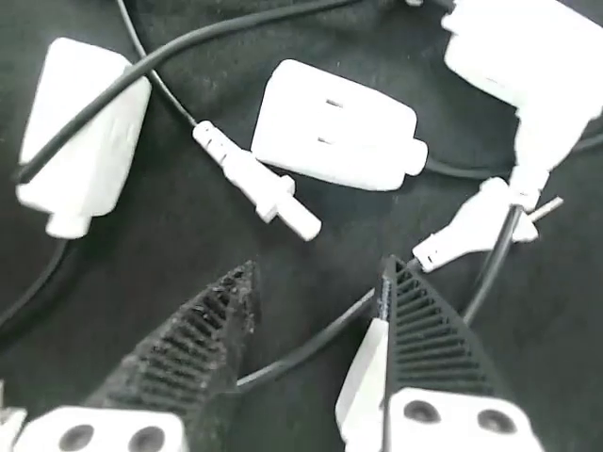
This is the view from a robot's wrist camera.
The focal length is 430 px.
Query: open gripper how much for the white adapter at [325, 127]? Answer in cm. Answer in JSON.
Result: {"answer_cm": 3.2}
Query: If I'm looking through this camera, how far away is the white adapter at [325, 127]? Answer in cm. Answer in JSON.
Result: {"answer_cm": 13.3}
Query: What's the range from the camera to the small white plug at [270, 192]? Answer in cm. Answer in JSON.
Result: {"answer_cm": 13.7}
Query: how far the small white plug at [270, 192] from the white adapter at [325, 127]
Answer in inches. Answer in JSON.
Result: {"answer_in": 1.1}
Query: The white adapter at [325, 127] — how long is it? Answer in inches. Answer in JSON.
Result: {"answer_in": 2.3}
